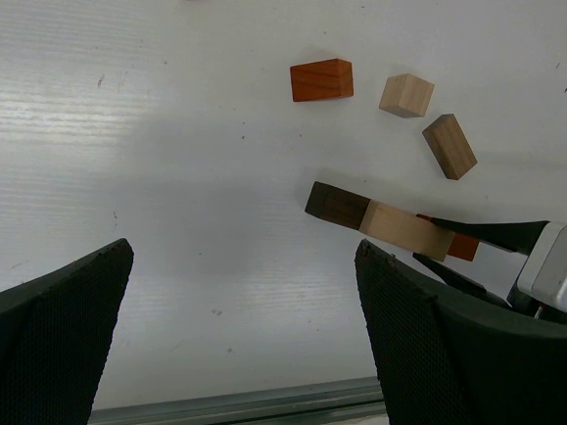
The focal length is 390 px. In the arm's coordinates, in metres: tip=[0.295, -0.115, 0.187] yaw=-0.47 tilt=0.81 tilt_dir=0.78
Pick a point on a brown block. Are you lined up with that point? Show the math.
Brown block: at (449, 146)
Spot straight below the gripper: (183, 196)
Gap right in the image ≈ 0.251 m
Gap up in the image ≈ 0.043 m
Image right, in the arm's axes = (cos(yaw), sin(yaw)) = (cos(-0.47), sin(-0.47)) = (0.892, -0.453)
Image up, in the arm's axes = (-sin(yaw), cos(yaw)) = (0.453, 0.892)
Move = gap right × image right + gap up × image up = 0.251 × (0.892, -0.453) + 0.043 × (0.453, 0.892) = (0.243, -0.075) m
Goal = tip + move = (0.295, -0.115) + (0.243, -0.075) = (0.538, -0.190) m
Distance to move = √(0.243² + (-0.075)²) = 0.254 m
Lined up (within 0.02 m)? 0.254 ≥ 0.02, so no
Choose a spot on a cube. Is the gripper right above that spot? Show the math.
Cube: at (405, 96)
Spot straight below the gripper: (183, 196)
Gap right in the image ≈ 0.185 m
Gap up in the image ≈ 0.084 m
Image right, in the arm's axes = (cos(yaw), sin(yaw)) = (cos(-0.47), sin(-0.47)) = (0.892, -0.453)
Image up, in the arm's axes = (-sin(yaw), cos(yaw)) = (0.453, 0.892)
Move = gap right × image right + gap up × image up = 0.185 × (0.892, -0.453) + 0.084 × (0.453, 0.892) = (0.203, -0.009) m
Goal = tip + move = (0.295, -0.115) + (0.203, -0.009) = (0.498, -0.124) m
Distance to move = √(0.203² + (-0.009)²) = 0.203 m
Lined up (within 0.02 m)? 0.203 ≥ 0.02, so no
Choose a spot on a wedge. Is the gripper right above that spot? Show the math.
Wedge: at (322, 80)
Spot straight below the gripper: (183, 196)
Gap right in the image ≈ 0.111 m
Gap up in the image ≈ 0.095 m
Image right, in the arm's axes = (cos(yaw), sin(yaw)) = (cos(-0.47), sin(-0.47)) = (0.892, -0.453)
Image up, in the arm's axes = (-sin(yaw), cos(yaw)) = (0.453, 0.892)
Move = gap right × image right + gap up × image up = 0.111 × (0.892, -0.453) + 0.095 × (0.453, 0.892) = (0.142, 0.034) m
Goal = tip + move = (0.295, -0.115) + (0.142, 0.034) = (0.437, -0.081) m
Distance to move = √(0.142² + 0.034²) = 0.146 m
Lined up (within 0.02 m)? 0.146 ≥ 0.02, so no
